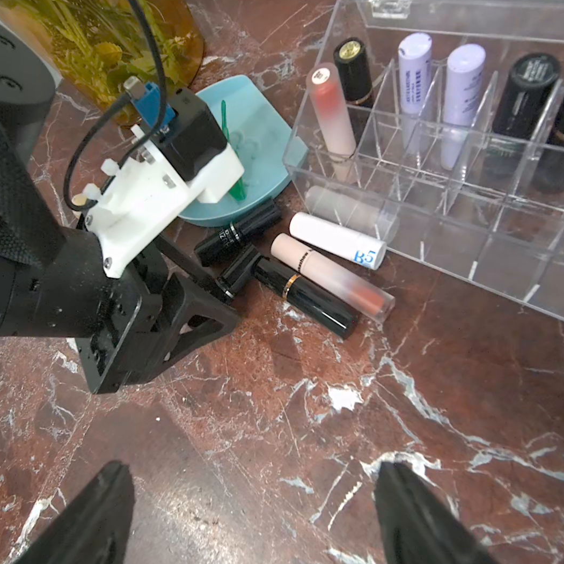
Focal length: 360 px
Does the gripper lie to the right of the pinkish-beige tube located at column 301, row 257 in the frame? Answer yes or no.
No.

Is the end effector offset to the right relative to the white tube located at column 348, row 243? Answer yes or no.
No.

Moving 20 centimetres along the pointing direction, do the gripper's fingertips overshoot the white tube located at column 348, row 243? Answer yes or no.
Yes.

